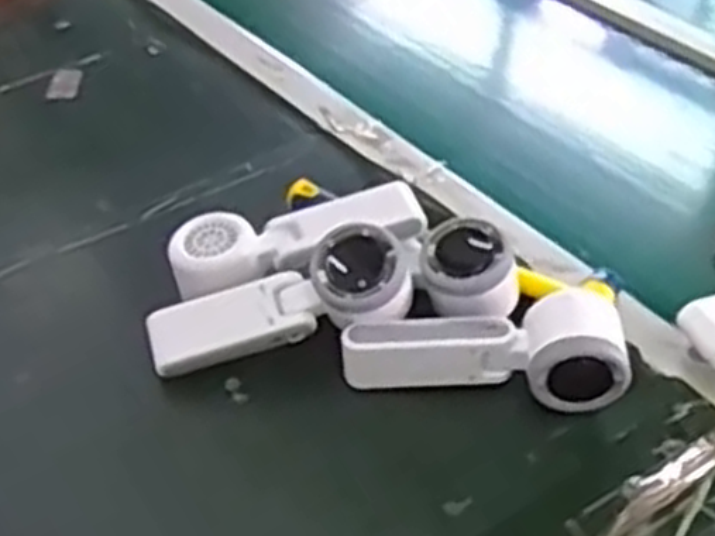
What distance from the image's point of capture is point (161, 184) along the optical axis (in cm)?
83.6

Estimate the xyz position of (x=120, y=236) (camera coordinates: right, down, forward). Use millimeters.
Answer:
(-175, -23, 785)

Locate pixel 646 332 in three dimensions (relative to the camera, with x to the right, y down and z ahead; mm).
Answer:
(185, 42, 704)

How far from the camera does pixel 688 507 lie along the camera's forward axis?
23.63 inches

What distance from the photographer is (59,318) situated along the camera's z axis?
2.348 ft

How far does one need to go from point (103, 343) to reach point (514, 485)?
27.9 centimetres

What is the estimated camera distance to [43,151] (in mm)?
877

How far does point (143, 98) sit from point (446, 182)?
28.9 cm

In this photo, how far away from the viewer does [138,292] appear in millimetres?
727

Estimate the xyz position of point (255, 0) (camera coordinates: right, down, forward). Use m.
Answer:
(-0.165, -0.428, 1.736)

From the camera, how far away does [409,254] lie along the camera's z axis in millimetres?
706

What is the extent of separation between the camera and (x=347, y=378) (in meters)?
0.67

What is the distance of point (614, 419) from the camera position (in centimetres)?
65.8

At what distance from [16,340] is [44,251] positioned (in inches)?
3.65

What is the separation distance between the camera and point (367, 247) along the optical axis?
2.202 ft
